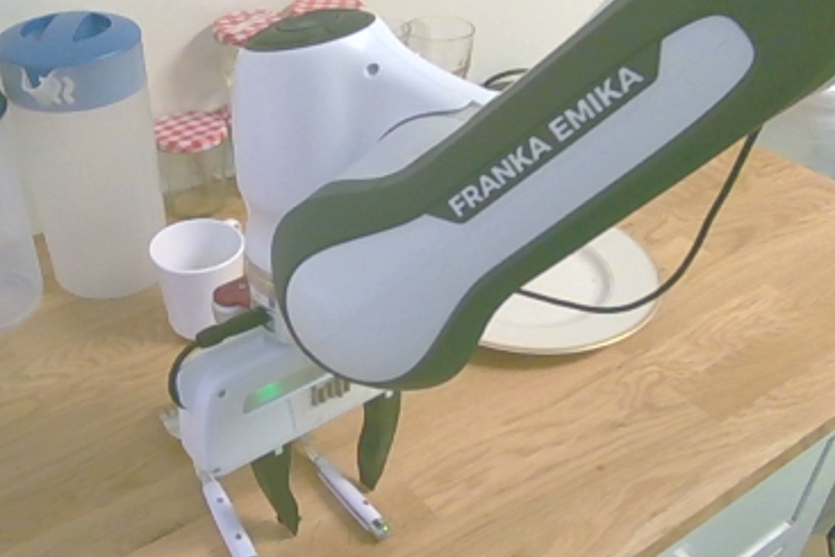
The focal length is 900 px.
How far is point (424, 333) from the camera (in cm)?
35.9
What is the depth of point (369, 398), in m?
0.623
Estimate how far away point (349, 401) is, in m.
0.581
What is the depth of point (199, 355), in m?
0.507
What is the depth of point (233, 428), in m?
0.529
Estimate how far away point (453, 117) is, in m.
0.423
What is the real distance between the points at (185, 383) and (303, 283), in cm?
16.5
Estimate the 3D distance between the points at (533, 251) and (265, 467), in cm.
29.9
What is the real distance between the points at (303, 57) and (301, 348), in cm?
18.0
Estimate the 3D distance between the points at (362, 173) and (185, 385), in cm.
19.0
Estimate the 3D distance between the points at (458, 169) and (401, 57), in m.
0.131
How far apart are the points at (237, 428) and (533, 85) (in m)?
0.298
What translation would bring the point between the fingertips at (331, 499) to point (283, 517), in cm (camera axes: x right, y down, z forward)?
-3.2, 0.3, -4.2
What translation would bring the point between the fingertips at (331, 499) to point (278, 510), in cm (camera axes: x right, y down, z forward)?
-3.5, -0.3, -4.7
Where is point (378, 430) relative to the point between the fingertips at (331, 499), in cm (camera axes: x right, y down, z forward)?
3.4, -5.3, -2.1
